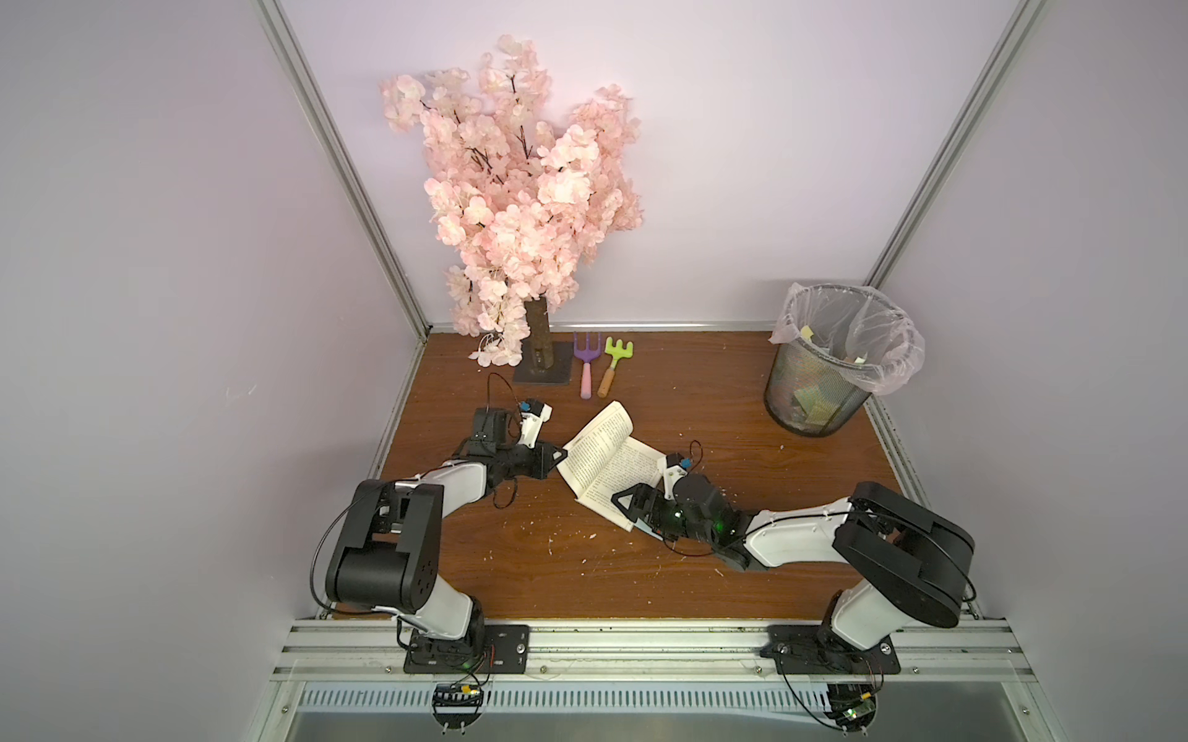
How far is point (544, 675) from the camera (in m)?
0.731
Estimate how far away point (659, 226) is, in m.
1.019
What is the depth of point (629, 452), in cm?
98.2
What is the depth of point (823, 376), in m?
0.826
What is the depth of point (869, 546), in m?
0.464
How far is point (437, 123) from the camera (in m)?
0.688
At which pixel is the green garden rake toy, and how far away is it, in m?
(616, 351), 1.184 m
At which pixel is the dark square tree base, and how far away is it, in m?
(559, 371), 1.146 m
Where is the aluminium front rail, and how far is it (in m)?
(625, 651), 0.763 m
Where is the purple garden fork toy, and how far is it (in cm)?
(586, 355), 116.9 cm
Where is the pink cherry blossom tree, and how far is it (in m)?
(518, 201), 0.688 m
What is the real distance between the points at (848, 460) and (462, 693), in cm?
86.8
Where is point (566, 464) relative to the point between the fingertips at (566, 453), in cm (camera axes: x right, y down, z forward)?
0.1, 2.0, -0.9
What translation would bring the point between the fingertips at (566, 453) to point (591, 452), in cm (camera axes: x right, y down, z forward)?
5.2, -0.4, -0.8
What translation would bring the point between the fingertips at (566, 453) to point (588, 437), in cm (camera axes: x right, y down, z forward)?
4.5, -3.2, 0.6
